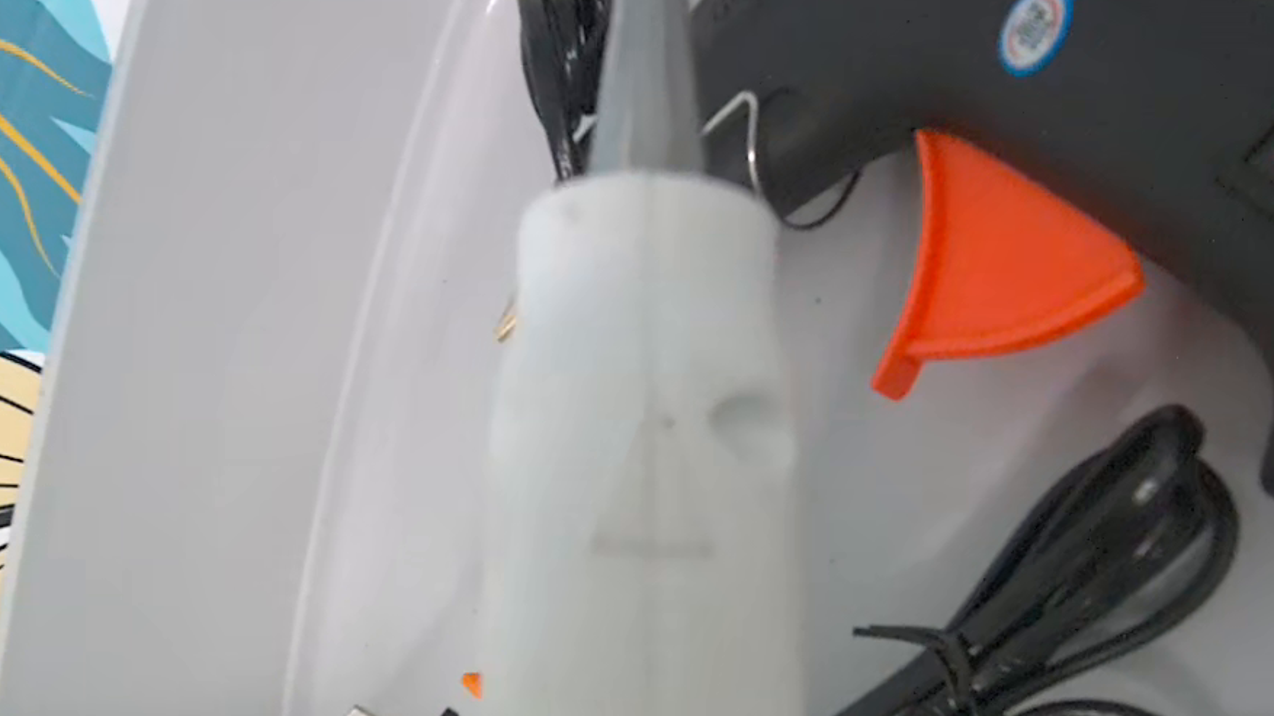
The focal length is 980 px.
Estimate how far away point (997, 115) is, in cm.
14.6
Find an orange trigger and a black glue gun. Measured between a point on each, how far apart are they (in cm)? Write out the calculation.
Orange trigger: pixel (1026, 267), depth ≈ 14.9 cm
Black glue gun: pixel (987, 2), depth ≈ 14.5 cm
Offset in the image plane ≈ 3.7 cm
Depth offset = 14.9 - 14.5 = 0.4 cm
Total distance = √(offset in the image plane² + depth offset²) = √(3.7² + 0.4²) = 3.7 cm
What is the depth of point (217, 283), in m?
0.26
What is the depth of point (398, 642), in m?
0.28
